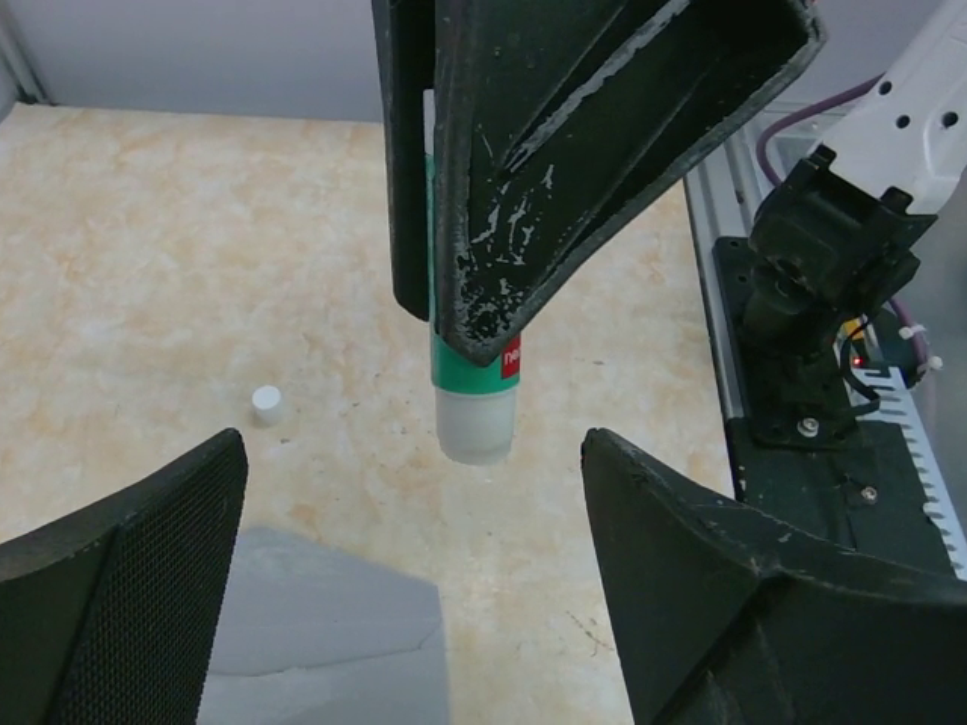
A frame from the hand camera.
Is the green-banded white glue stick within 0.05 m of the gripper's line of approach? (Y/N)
Y
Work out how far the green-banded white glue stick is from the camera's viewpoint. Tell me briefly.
Roughly 0.134 m.
